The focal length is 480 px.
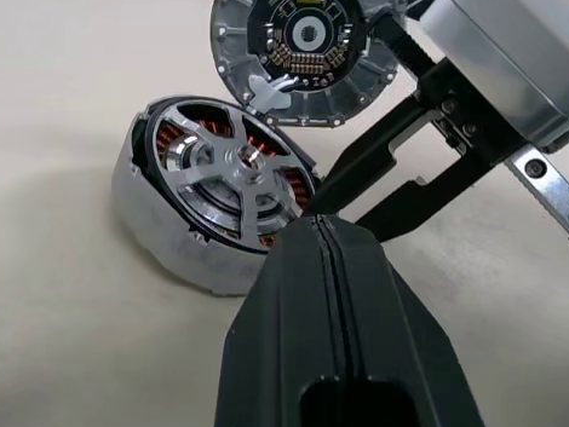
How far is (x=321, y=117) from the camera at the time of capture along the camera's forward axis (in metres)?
0.197

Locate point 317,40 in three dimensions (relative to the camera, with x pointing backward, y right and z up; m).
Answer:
(-0.175, 0.012, 0.064)

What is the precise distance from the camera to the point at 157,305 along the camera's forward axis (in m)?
0.179

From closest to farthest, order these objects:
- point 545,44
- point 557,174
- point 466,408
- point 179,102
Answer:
1. point 466,408
2. point 545,44
3. point 557,174
4. point 179,102

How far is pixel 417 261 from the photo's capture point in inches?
9.53

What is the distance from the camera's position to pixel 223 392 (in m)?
0.064

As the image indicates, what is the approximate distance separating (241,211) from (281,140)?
42 mm

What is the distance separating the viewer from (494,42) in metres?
0.114

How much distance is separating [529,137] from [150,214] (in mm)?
127

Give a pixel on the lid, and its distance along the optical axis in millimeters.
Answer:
[306, 27], 171 millimeters

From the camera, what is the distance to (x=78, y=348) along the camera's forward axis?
0.517 ft

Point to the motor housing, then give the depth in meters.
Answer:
(162, 234), 0.177 meters

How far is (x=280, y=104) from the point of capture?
0.196 meters

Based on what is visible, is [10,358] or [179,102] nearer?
[10,358]

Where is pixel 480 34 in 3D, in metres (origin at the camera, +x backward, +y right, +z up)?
(-0.116, 0.048, 0.044)

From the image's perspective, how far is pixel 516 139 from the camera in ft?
0.448

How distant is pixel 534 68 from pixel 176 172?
0.123 meters

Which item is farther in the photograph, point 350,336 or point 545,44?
point 545,44

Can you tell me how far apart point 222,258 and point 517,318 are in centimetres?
15.1
